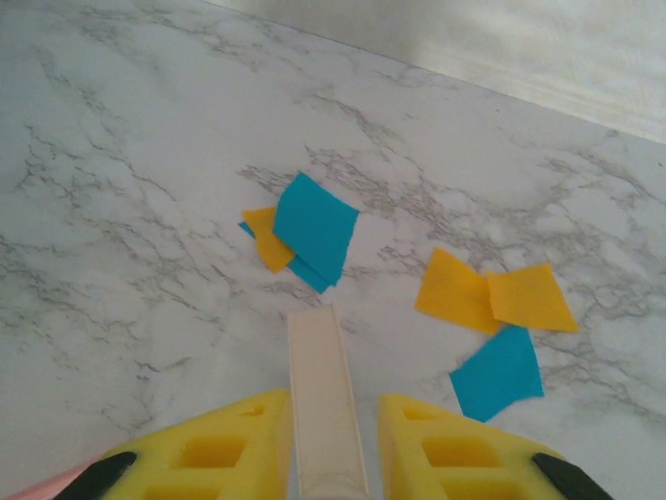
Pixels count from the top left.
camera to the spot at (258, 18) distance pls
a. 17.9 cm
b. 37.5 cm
b
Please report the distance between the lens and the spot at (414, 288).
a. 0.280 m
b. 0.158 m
a
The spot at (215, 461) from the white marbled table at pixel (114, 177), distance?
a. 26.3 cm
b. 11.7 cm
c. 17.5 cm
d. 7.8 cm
a
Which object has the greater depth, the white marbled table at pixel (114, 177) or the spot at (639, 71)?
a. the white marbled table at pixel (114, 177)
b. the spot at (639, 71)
b
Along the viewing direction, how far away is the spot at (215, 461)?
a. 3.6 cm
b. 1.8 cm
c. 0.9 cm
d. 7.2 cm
d
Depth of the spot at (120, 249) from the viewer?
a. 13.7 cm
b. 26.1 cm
b
